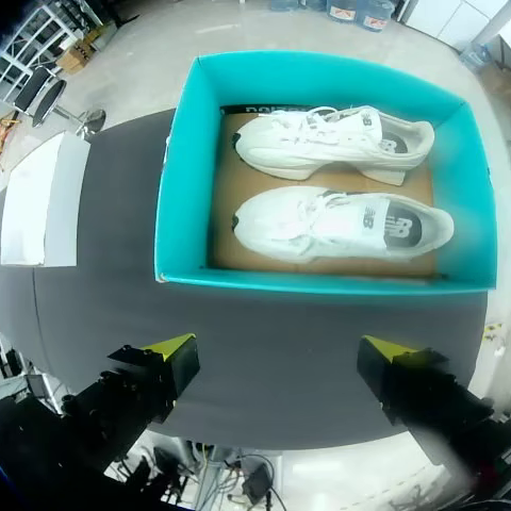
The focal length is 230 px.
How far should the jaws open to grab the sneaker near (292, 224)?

7.7 centimetres

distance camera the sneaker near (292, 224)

25.9 centimetres

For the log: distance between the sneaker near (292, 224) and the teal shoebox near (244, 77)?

22.6 centimetres

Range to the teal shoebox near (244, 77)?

23.8 centimetres

